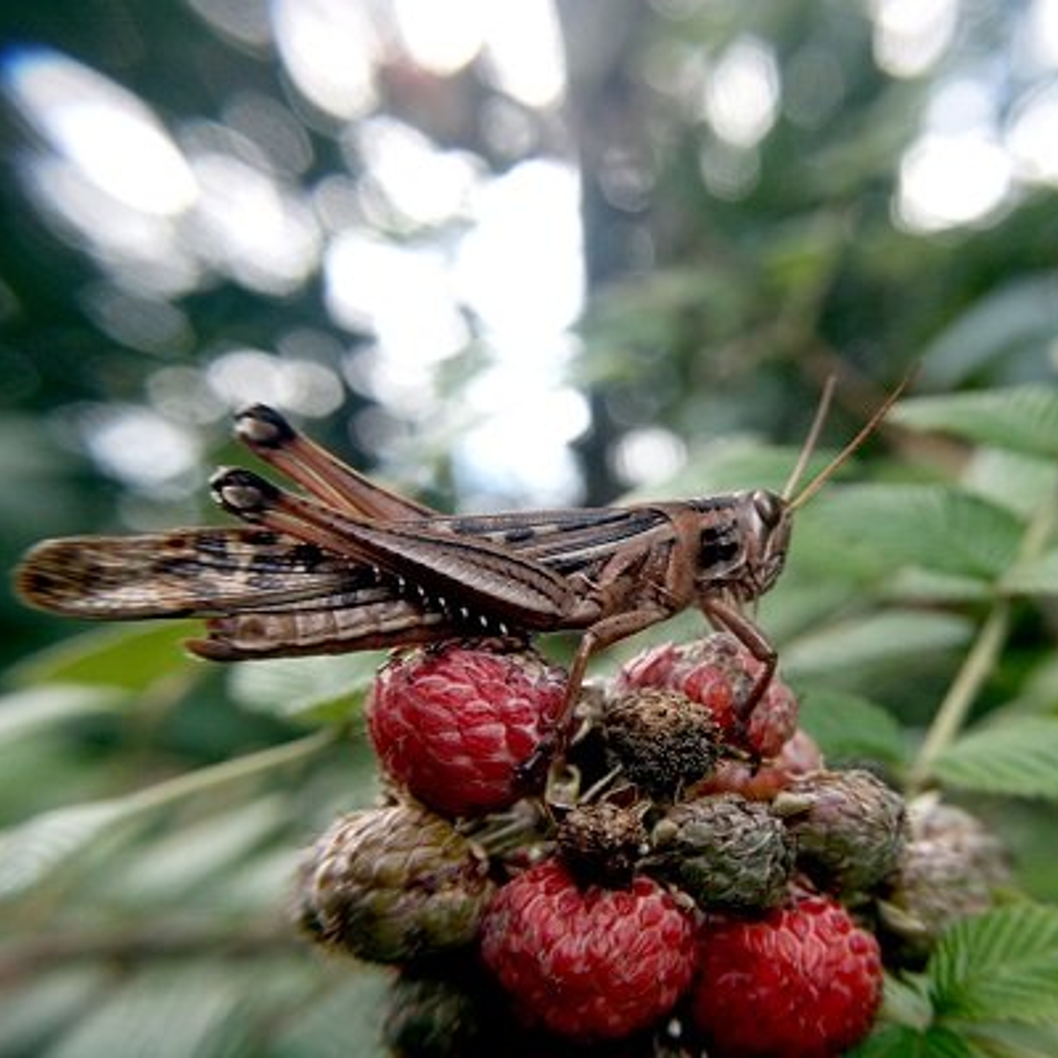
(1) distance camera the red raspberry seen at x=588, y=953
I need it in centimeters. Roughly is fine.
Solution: The red raspberry seen at x=588, y=953 sits about 8 centimeters away.
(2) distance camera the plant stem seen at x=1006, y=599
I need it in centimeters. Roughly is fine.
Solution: The plant stem seen at x=1006, y=599 sits about 12 centimeters away.
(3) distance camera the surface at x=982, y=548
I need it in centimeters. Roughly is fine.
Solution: The surface at x=982, y=548 sits about 11 centimeters away.
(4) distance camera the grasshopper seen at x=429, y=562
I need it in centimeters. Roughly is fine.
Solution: The grasshopper seen at x=429, y=562 sits about 10 centimeters away.
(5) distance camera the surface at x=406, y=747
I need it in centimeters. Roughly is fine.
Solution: The surface at x=406, y=747 sits about 8 centimeters away.
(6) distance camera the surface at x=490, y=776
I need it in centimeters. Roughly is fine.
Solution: The surface at x=490, y=776 sits about 8 centimeters away.
